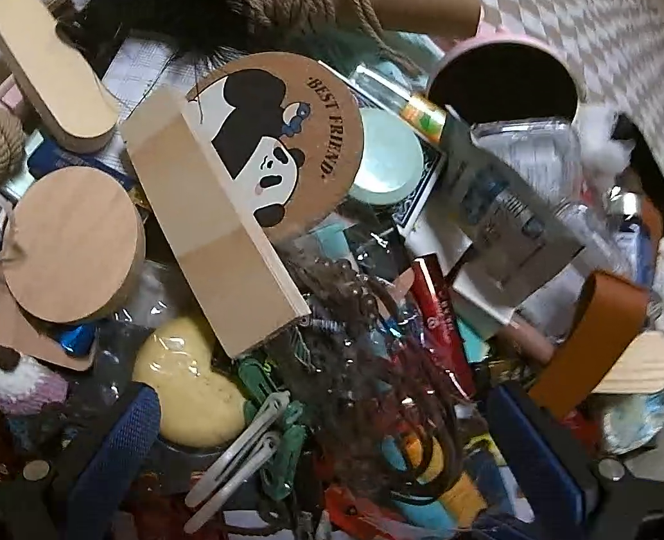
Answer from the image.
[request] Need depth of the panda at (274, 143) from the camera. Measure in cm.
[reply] 16.7 cm
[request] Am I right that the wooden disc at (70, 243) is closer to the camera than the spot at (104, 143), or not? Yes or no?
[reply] yes
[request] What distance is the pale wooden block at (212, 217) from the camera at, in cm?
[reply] 15.0 cm
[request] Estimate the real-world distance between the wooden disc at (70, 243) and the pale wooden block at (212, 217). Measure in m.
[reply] 0.062 m
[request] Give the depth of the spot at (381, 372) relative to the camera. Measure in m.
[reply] 0.160 m
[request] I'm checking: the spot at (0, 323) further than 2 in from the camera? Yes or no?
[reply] yes
